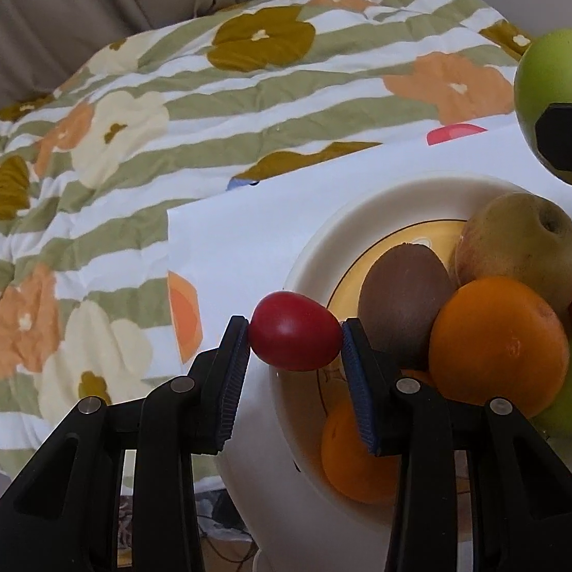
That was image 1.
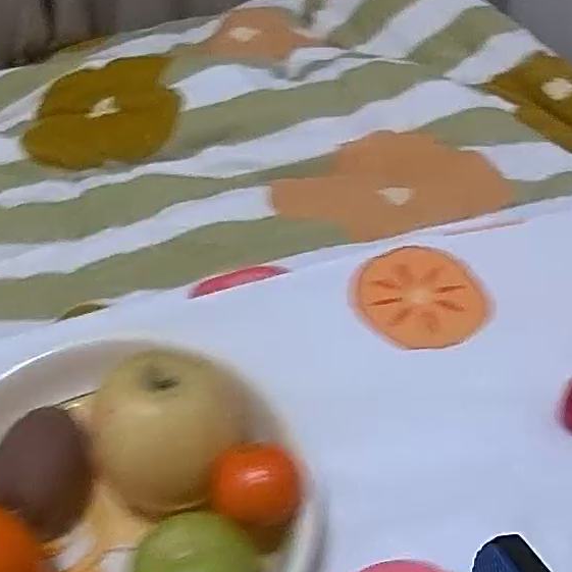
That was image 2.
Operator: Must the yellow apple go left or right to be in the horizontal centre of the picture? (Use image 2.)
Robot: right
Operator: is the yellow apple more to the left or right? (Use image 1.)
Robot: right
